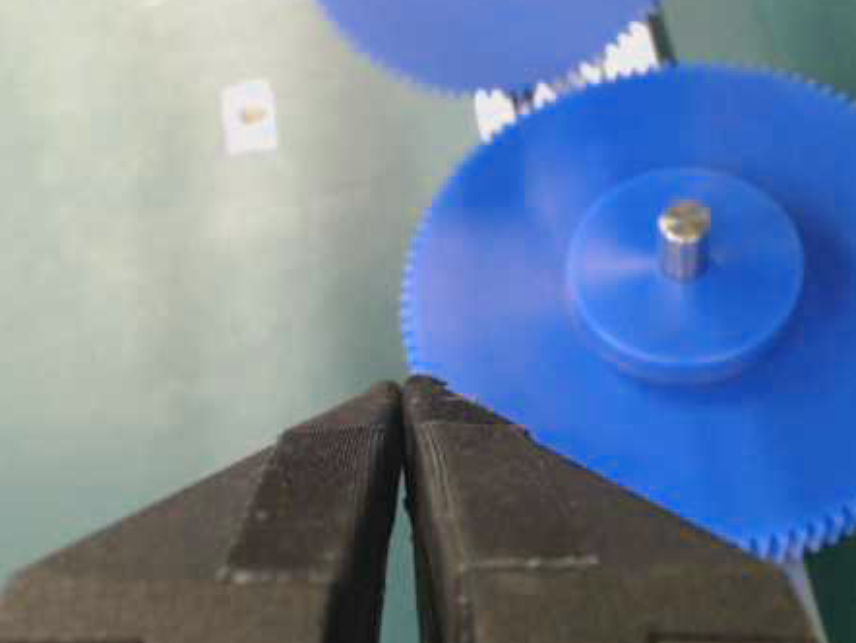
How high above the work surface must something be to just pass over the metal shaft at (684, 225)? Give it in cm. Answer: about 8.0 cm
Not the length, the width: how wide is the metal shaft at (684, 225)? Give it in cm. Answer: about 1.1 cm
